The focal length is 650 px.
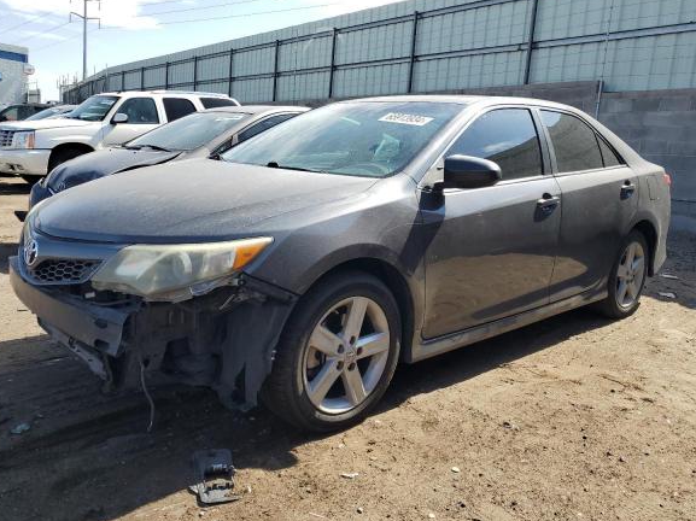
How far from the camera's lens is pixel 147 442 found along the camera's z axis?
9.80ft

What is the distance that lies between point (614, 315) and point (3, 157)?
10.0 meters

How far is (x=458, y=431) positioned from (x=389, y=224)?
1.09 metres

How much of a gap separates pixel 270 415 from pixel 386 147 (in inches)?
62.0

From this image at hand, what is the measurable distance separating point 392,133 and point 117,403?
6.86 ft

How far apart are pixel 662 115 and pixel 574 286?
6621mm

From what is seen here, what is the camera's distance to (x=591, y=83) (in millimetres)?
10771

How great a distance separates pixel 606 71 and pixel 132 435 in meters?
10.9

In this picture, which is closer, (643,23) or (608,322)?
(608,322)

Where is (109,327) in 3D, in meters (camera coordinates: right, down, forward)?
(-0.95, 0.26, 2.58)

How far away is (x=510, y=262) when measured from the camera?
3.82 m

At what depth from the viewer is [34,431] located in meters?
3.05

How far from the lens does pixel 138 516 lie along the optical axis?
2457 mm

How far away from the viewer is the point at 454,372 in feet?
13.2

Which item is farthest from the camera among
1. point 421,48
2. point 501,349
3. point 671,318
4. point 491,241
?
point 421,48

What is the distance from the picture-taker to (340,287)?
9.69 feet

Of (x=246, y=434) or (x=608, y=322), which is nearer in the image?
(x=246, y=434)

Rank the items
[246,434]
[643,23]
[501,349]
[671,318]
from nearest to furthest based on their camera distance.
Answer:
[246,434] < [501,349] < [671,318] < [643,23]

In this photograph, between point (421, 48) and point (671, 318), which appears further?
point (421, 48)

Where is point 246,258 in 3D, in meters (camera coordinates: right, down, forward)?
(-0.42, -0.01, 2.69)

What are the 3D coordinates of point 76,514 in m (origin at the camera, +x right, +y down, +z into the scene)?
(-1.02, 0.96, 2.45)

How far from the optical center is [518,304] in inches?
157

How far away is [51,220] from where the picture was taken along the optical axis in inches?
122
